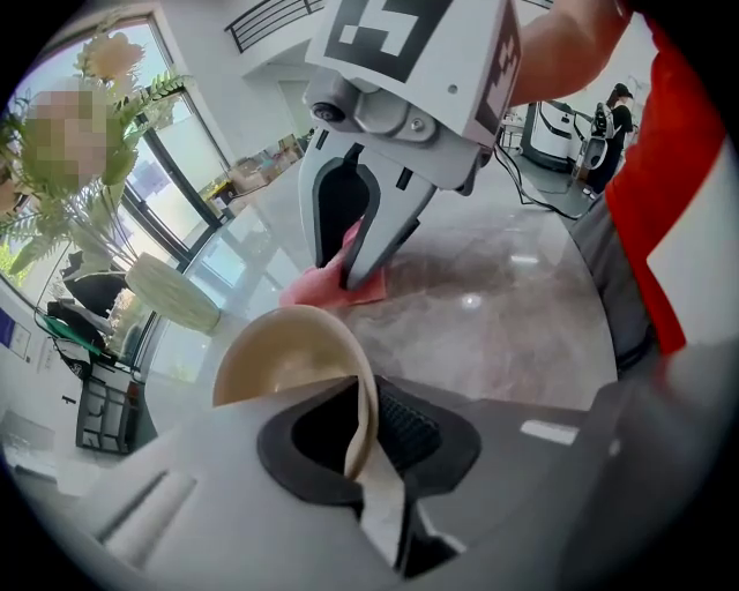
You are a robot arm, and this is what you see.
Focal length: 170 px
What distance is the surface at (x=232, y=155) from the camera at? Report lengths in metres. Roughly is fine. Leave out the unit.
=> 2.1
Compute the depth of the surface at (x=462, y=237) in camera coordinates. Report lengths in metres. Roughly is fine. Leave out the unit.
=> 0.2
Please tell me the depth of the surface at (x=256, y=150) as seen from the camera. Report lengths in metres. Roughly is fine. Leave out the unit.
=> 2.5
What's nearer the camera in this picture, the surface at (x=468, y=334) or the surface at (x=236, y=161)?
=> surface at (x=468, y=334)
